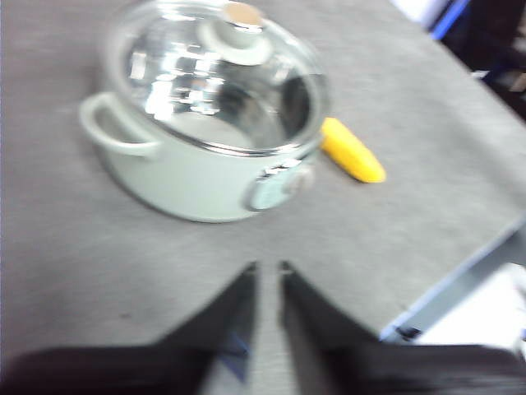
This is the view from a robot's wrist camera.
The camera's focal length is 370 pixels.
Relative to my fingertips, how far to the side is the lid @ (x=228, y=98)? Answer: 5.5cm left, roughly.
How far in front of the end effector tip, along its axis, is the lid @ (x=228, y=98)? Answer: 40.8cm forward.
